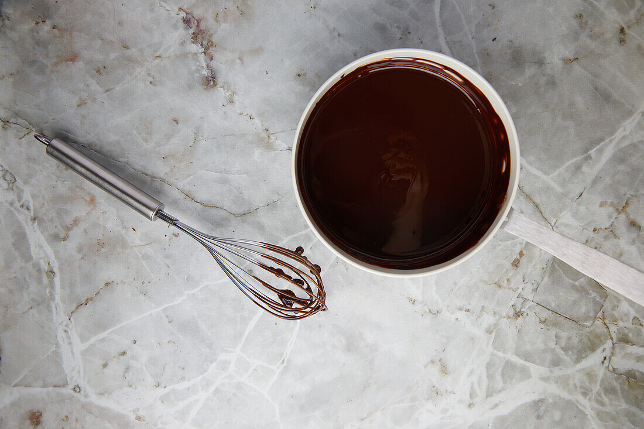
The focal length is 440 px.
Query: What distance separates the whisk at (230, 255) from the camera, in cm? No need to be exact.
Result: About 35cm.
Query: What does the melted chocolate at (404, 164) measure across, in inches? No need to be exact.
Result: My estimate is 6in.
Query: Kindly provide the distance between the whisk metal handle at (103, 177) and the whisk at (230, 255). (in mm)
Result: Around 111mm, point to point.
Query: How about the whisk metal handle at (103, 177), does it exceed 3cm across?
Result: no
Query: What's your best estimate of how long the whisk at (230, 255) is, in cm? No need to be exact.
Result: I'd put the whisk at (230, 255) at 26cm.
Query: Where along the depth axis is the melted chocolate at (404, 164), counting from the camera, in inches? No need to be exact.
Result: It's about 12in away.
